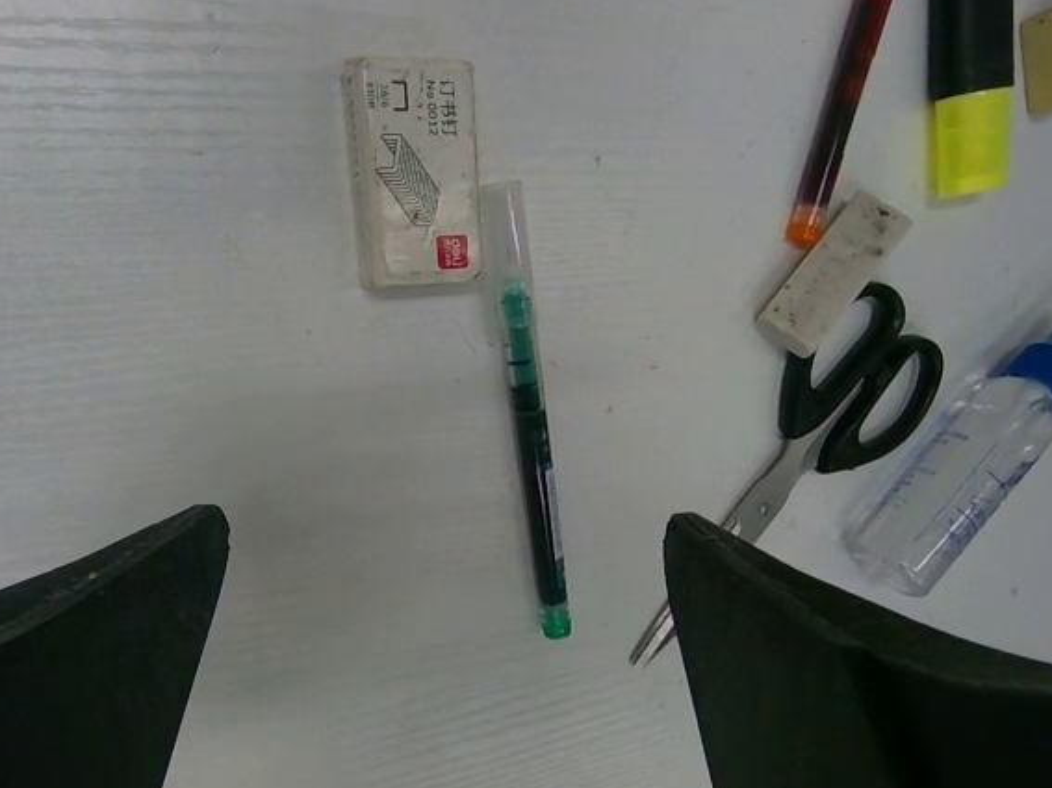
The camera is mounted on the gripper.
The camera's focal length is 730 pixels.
- Guess how far the beige eraser @ column 869, row 230 is from the lens. Give it in cm. Roughly is fine. Just the number.
= 23
- how wide the beige eraser @ column 869, row 230 is in cm? Roughly is fine. Just the number.
= 2
- For my depth test, please say which of the yellow highlighter @ column 971, row 17 and the green pen @ column 501, row 203 is the farther object.
= yellow highlighter
- Between the red pen @ column 848, row 91 and the green pen @ column 501, row 203, how far is it in cm? Roughly is fine. Just the number.
= 12
- Between the beige eraser @ column 869, row 230 and the yellow highlighter @ column 971, row 17, what's the distance in cm? Roughly is fine. Just the number.
= 7
- What's the camera depth reading for the red pen @ column 848, row 91 in cm? Roughly is fine. Just the number.
= 22
